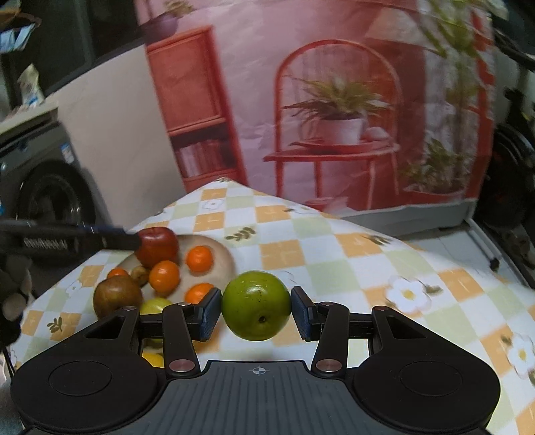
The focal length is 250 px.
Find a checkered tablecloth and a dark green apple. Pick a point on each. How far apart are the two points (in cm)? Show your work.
Checkered tablecloth: at (368, 268), depth ≈ 29.1 cm
Dark green apple: at (255, 307), depth ≈ 12.9 cm
Offset in the image plane ≈ 14.2 cm
Depth offset = 29.1 − 12.9 = 16.2 cm
Total distance = √(offset in the image plane² + depth offset²) = √(14.2² + 16.2²) = 21.5 cm
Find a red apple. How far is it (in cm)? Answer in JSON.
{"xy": [159, 245], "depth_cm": 31.1}
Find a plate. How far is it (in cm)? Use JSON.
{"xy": [224, 257], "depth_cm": 31.7}
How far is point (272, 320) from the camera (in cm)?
13.2
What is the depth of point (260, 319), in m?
0.13
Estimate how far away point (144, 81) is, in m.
0.82
